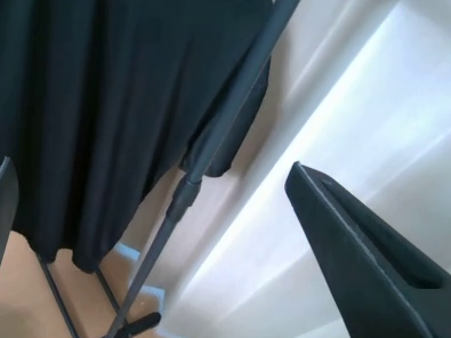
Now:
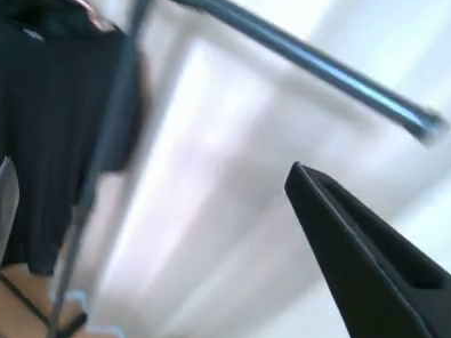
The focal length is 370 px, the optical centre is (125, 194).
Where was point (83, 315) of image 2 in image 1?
[157, 315]
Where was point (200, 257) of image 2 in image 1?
[310, 297]
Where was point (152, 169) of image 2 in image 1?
[278, 174]
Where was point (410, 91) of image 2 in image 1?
out of view
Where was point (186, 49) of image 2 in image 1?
[371, 19]
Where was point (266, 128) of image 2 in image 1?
out of view
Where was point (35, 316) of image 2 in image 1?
[107, 298]
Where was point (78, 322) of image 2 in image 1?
[149, 320]
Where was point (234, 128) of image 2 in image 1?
[414, 141]
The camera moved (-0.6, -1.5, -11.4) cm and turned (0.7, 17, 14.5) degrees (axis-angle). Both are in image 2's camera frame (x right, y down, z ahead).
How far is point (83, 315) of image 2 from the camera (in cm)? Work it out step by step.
Same point in image 1: (157, 315)
Lens distortion: small
Corrected for the turn = (157, 315) rotated by (-0.7, -17, -14.5) degrees = (78, 323)
Shift in y = 323 − 315 = 8 px, too small to triangulate
Depth ≈ 133.6 cm
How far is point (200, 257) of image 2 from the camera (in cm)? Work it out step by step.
Same point in image 1: (310, 297)
Lens distortion: small
Corrected for the turn = (310, 297) rotated by (-0.7, -17, -14.5) degrees = (206, 259)
Shift in x = 206 − 200 = 6 px, too small to triangulate
Depth ≈ 86.9 cm
